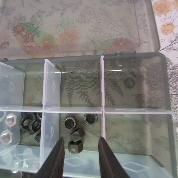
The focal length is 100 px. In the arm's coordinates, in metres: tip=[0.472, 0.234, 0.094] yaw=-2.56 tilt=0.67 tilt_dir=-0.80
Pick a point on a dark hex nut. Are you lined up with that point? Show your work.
Dark hex nut: at (75, 147)
Going straight down, the gripper lands at: (87, 127)
Gap right in the image ≈ -0.017 m
Gap up in the image ≈ -0.024 m
Image right, in the arm's axes = (cos(yaw), sin(yaw)) = (cos(-2.56), sin(-2.56)) = (-0.836, -0.549)
Image up, in the arm's axes = (-sin(yaw), cos(yaw)) = (0.549, -0.836)
Move = gap right × image right + gap up × image up = -0.017 × (-0.836, -0.549) + (-0.024) × (0.549, -0.836) = (0.001, 0.029) m
New position = tip + move = (0.472, 0.234) + (0.001, 0.029) = (0.473, 0.263) m
Length of the move = √(0.001² + 0.029²) = 0.029 m
Lined up (within 0.02 m)? 0.029 ≥ 0.02, so no
